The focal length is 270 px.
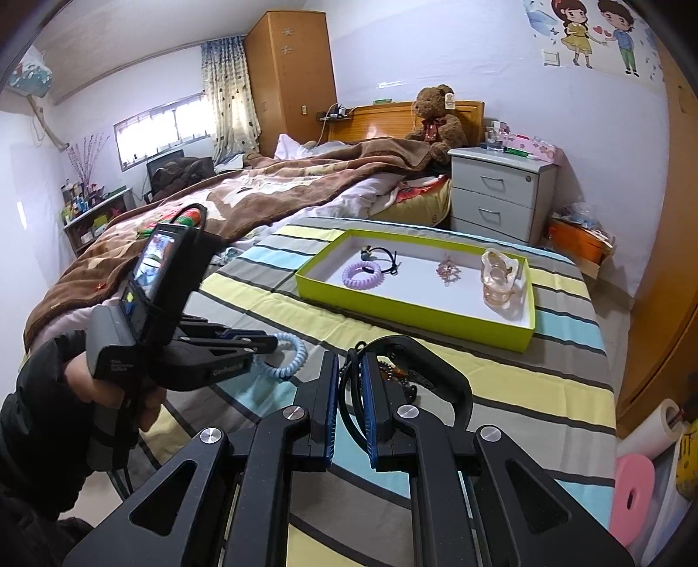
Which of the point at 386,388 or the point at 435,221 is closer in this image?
the point at 386,388

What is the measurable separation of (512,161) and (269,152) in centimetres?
226.0

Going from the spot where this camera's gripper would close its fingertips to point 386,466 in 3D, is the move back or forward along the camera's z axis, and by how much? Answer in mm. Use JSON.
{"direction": "back", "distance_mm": 62}

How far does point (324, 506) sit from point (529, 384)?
0.202 metres

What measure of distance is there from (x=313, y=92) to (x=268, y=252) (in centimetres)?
218.6

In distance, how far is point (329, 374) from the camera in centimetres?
10.4

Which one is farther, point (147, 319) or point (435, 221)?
point (435, 221)

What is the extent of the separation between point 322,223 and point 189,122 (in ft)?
8.915

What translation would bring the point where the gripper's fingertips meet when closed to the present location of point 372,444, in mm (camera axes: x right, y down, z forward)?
(7, 9, -57)

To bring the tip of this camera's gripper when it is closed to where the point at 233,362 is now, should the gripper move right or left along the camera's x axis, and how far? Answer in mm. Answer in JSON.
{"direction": "left", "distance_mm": 82}

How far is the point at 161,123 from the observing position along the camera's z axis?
72.38 inches

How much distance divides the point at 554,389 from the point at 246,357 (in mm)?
272

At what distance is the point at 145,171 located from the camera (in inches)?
74.97

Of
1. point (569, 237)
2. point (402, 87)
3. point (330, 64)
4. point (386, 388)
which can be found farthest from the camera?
point (330, 64)

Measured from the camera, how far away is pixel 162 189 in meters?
1.894

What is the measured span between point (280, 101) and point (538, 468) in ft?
8.058

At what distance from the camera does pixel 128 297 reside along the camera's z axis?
14.6 centimetres

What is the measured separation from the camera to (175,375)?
0.133 m

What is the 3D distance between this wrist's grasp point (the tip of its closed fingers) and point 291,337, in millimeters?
160

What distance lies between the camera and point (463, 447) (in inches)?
2.56

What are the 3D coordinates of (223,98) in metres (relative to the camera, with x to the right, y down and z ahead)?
(-1.256, -1.972, 1.972)

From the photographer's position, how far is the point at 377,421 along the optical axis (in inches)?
2.98

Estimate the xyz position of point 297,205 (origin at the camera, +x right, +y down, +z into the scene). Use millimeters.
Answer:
(-165, -289, 847)

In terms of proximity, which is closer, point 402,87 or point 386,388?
point 386,388

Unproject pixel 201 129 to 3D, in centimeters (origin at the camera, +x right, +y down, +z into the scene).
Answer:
(-152.7, -172.0, 212.9)

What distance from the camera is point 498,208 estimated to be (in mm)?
906

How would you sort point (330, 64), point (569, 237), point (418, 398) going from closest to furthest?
point (418, 398)
point (569, 237)
point (330, 64)
